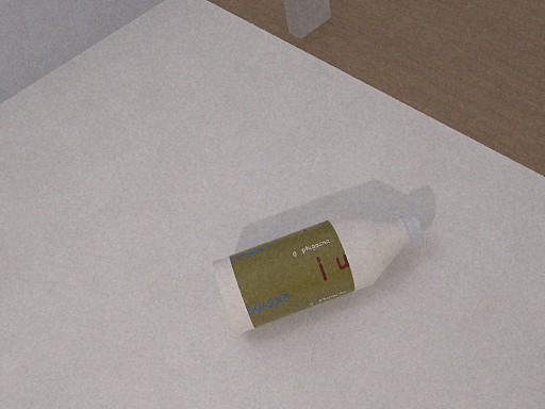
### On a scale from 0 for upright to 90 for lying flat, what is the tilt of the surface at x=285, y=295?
~31°

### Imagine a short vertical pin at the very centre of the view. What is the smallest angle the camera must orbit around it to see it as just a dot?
~39°

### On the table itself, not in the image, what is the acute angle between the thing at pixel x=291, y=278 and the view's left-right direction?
~18°

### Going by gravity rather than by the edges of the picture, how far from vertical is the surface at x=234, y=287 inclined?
~69°

